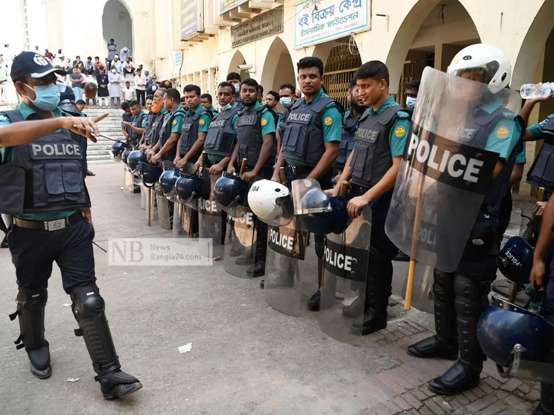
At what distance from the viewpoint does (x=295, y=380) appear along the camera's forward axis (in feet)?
8.95

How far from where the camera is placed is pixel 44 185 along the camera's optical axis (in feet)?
8.22

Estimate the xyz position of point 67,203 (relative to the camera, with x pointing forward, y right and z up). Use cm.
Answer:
(257, -120, 3)

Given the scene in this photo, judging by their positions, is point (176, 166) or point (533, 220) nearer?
point (533, 220)

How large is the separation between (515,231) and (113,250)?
5403 mm

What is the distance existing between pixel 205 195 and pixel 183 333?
2080mm

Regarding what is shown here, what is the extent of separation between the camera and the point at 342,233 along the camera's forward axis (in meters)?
3.14

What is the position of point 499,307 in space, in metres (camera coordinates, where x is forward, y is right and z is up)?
(2.11, 1.07, -0.48)

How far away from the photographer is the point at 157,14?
21.8 m

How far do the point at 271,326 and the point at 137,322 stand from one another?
1.08 metres

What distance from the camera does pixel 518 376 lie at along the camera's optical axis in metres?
1.96

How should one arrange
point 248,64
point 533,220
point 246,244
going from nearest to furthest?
point 533,220 → point 246,244 → point 248,64

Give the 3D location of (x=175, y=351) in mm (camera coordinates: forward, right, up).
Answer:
(3103, -703, -1000)

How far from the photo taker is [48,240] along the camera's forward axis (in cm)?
259

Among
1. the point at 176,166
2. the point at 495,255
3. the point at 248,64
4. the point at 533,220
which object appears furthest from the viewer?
the point at 248,64

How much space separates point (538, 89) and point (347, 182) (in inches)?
53.7

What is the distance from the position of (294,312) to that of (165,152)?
361 cm

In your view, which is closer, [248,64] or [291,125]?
[291,125]

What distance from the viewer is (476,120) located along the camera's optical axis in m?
2.07

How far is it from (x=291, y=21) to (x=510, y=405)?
1005 cm

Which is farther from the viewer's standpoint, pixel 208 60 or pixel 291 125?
pixel 208 60

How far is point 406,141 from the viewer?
7.84 ft

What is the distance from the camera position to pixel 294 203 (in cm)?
312
